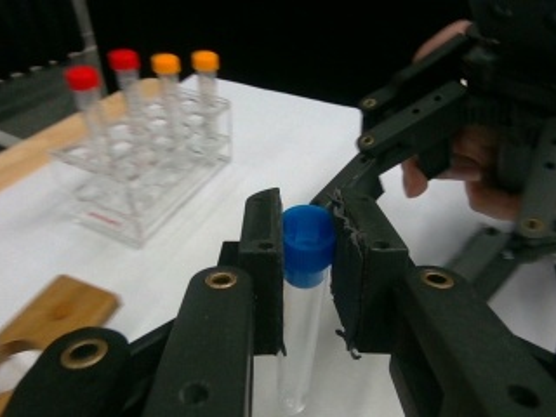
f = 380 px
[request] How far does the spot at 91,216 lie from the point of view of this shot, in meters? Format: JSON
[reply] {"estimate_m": 0.329}
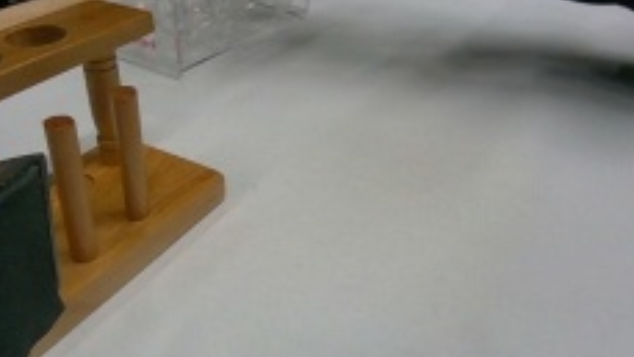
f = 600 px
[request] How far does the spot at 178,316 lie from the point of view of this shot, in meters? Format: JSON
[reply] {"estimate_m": 0.222}
